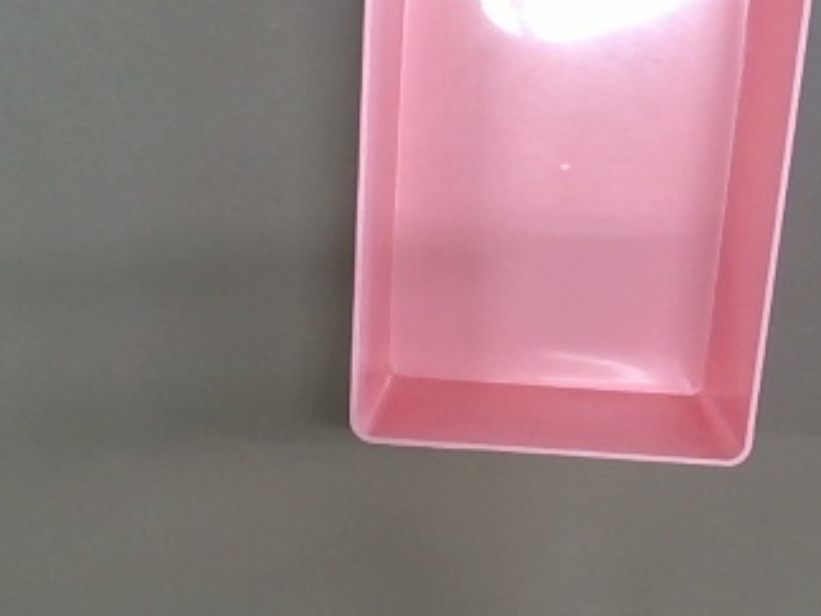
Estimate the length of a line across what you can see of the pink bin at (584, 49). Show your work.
Actual span ≈ 25.3 cm
Edges: (361, 156), (783, 184)
Span in pixels = √((783 − 361)² + (184 − 156)²) = 423 px
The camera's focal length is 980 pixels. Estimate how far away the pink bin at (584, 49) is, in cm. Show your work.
Depth = focal length × actual span ÷ span in pixels = 980 × 25.3 ÷ 423 = 58.6 cm
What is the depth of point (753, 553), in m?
0.71
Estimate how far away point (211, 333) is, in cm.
68.1
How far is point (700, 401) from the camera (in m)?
0.68
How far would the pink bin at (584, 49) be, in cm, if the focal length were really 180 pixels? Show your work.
Depth = focal length × actual span ÷ span in pixels = 180 × 25.3 ÷ 423 = 10.8 cm
